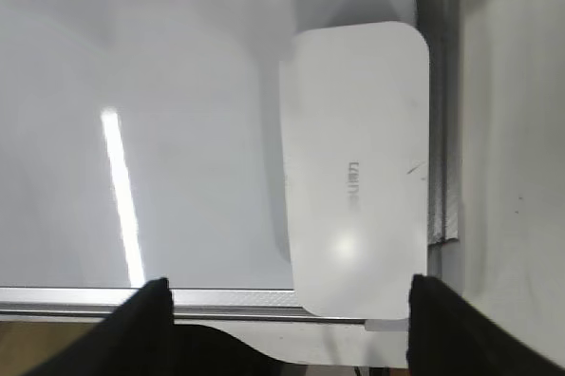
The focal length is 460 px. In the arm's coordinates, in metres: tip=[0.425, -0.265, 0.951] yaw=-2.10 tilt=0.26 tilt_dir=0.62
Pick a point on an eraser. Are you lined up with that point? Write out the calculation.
Eraser: at (357, 171)
Spot straight below the gripper: (332, 206)
Gap right in the image ≈ 0.010 m
Gap up in the image ≈ 0.016 m
Image right, in the arm's axes = (cos(yaw), sin(yaw)) = (cos(-2.10), sin(-2.10)) = (-0.505, -0.863)
Image up, in the arm's axes = (-sin(yaw), cos(yaw)) = (0.863, -0.505)
Move = gap right × image right + gap up × image up = 0.010 × (-0.505, -0.863) + 0.016 × (0.863, -0.505) = (0.009, -0.017) m
Target = tip + move = (0.425, -0.265) + (0.009, -0.017) = (0.434, -0.282) m
Length of the move = √(0.009² + (-0.017)²) = 0.019 m
Lined up (within 0.02 m)? 0.019 < 0.02, so yes
